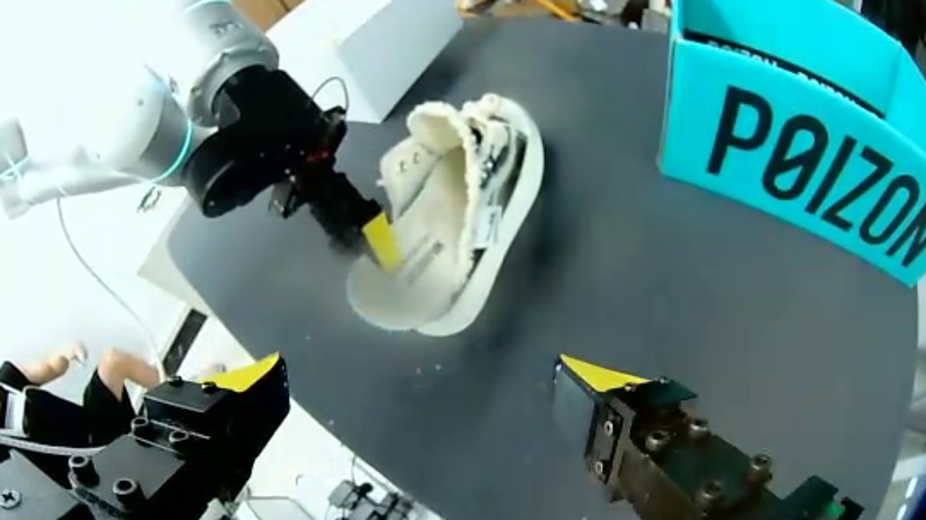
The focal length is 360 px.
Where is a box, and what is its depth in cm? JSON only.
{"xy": [373, 31], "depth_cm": 44.6}
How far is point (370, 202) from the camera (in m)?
0.254
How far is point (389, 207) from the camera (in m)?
0.416
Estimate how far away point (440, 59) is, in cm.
56.2
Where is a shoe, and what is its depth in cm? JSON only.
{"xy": [452, 189], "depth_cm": 30.5}
